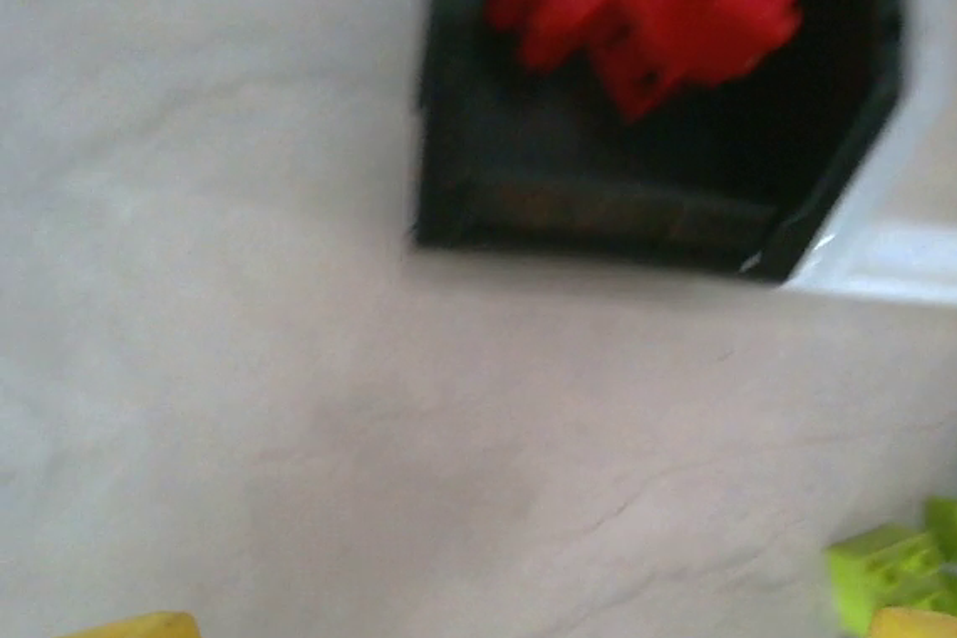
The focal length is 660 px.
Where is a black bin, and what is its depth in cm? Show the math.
Position in the image: (587, 211)
Opposite edges: (424, 137), (877, 137)
Apparent size = 877 - 424 = 453 px
True size ≈ 11.9 cm
Depth = focal length · true size / apparent size = 660 · 11.9 / 453 = 17.3 cm
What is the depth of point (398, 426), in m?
0.210
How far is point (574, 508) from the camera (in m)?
0.223
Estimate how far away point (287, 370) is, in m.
0.203
